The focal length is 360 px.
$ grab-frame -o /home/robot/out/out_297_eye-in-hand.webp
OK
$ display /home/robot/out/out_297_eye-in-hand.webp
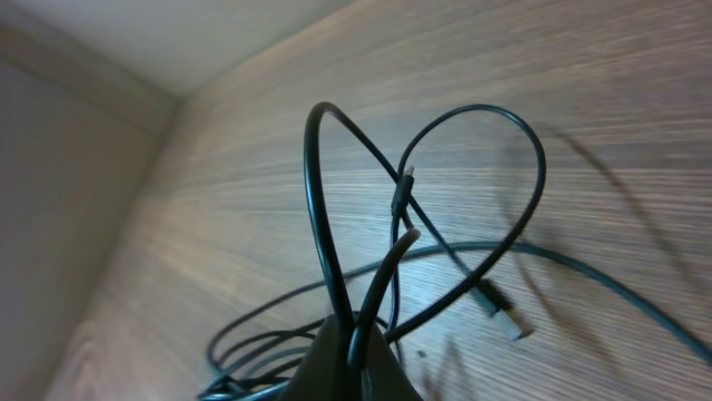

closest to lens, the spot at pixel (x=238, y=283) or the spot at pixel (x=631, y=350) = spot at pixel (x=631, y=350)
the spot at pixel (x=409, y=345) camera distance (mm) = 220
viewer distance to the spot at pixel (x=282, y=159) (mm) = 419
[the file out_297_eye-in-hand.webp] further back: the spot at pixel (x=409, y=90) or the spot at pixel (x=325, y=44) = spot at pixel (x=325, y=44)
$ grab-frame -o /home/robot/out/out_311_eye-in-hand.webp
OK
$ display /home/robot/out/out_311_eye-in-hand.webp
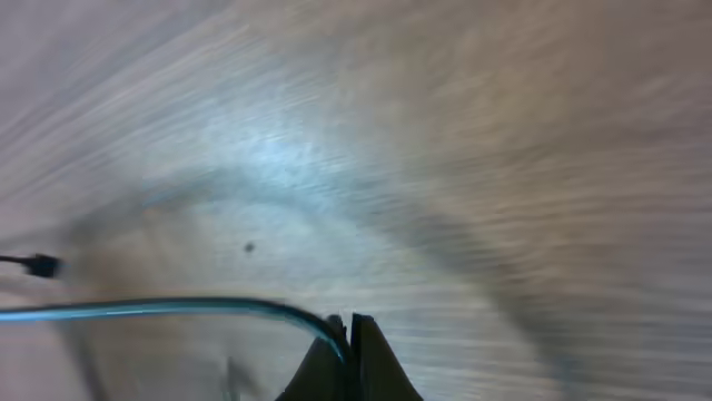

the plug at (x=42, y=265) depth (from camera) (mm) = 293
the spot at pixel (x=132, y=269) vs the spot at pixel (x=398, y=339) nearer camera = spot at pixel (x=398, y=339)
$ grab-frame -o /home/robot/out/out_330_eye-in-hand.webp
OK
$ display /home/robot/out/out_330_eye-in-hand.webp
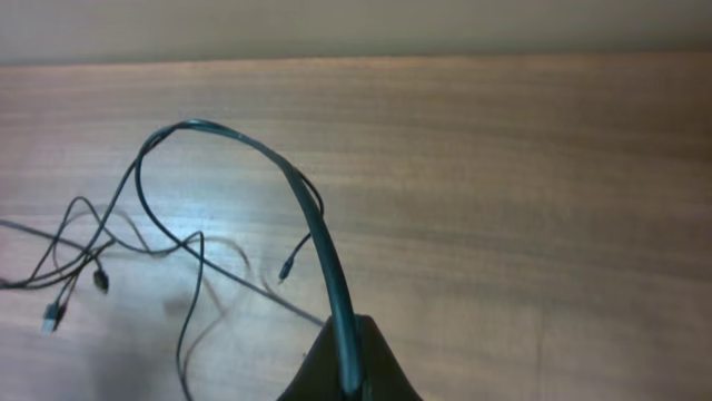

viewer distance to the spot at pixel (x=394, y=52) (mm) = 466
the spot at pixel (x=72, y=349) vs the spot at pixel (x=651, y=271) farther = spot at pixel (x=72, y=349)
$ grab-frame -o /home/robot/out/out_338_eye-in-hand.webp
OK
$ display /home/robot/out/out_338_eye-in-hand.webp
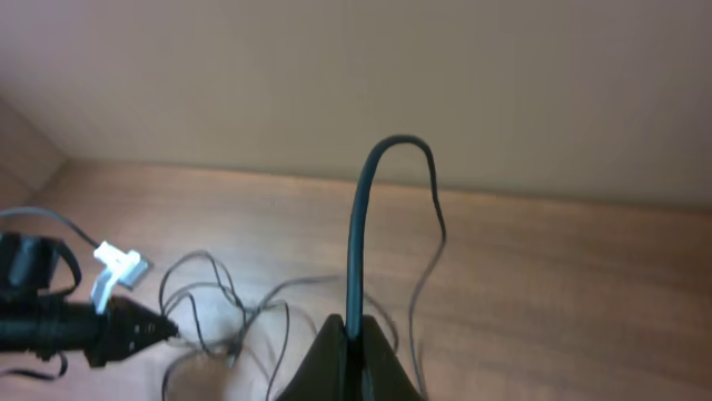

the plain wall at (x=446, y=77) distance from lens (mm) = 473
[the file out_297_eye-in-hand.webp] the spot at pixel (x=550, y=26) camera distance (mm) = 234
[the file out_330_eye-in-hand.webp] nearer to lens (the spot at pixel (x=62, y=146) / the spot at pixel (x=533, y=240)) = spot at pixel (x=533, y=240)
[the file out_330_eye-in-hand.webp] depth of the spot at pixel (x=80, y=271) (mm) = 430
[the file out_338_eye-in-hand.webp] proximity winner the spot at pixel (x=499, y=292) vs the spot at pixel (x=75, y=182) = spot at pixel (x=499, y=292)
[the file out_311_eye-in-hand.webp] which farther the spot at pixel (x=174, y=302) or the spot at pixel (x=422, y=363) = spot at pixel (x=174, y=302)
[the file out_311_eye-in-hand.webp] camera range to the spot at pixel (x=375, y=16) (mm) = 143
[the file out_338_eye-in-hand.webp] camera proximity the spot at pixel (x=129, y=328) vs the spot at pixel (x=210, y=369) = spot at pixel (x=129, y=328)
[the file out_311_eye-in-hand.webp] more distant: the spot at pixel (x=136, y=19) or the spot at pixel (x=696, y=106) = spot at pixel (x=136, y=19)
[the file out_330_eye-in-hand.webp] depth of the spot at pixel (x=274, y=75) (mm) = 479
